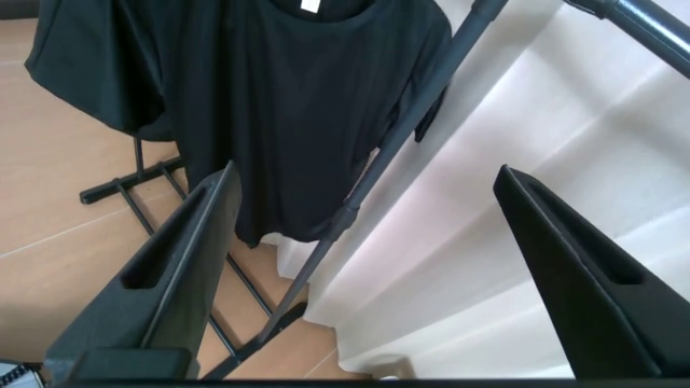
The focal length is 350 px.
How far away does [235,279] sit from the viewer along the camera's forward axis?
1.191 m

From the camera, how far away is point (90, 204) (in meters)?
1.133

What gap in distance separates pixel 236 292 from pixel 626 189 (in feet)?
3.572

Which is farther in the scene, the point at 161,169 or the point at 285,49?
the point at 161,169

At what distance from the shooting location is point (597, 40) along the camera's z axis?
1.323 ft

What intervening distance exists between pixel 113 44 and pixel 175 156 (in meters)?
0.949

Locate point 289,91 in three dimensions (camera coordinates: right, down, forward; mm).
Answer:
(-92, -178, 587)

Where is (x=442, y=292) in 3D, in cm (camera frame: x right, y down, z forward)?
(20.2, 19.8, 70.8)

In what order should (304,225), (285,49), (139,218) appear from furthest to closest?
1. (139,218)
2. (304,225)
3. (285,49)

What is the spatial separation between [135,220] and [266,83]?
870mm

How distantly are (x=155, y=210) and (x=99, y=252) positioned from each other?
0.219 meters

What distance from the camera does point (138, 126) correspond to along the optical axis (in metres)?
0.593

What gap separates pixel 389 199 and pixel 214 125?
14.58 inches

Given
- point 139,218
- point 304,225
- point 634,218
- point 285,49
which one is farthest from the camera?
point 139,218

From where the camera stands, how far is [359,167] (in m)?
0.722

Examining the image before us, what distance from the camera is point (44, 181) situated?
1.114 metres

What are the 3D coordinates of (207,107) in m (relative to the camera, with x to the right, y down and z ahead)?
(-0.225, -0.147, 0.568)

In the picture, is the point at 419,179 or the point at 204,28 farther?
the point at 419,179

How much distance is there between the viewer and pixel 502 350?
2.137 feet

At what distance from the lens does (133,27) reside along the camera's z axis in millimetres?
474

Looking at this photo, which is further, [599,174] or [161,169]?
[161,169]

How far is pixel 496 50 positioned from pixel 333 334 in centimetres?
104.1

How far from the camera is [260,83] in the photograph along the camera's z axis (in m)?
0.573
